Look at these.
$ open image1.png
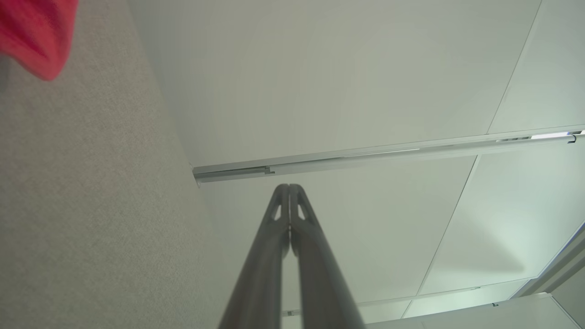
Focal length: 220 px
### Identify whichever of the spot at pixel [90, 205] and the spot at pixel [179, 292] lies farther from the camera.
The spot at pixel [179, 292]

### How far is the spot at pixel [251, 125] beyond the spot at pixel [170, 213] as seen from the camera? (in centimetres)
29.1 centimetres

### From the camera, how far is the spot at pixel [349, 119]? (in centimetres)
58.8 centimetres

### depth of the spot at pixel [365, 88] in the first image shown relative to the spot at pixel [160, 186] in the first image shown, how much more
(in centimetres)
26.9 centimetres

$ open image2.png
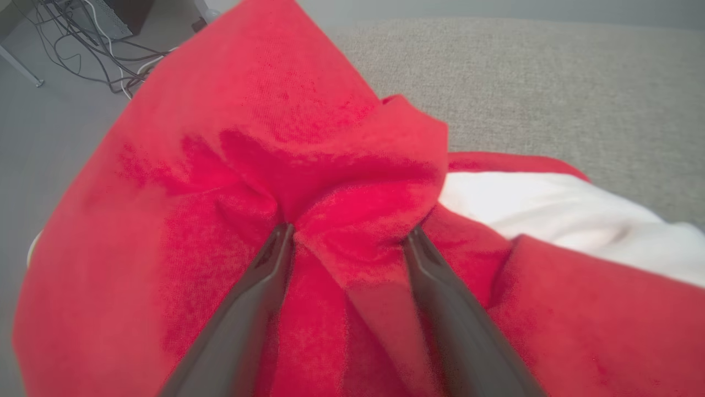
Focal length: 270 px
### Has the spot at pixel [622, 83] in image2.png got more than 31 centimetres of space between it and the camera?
No

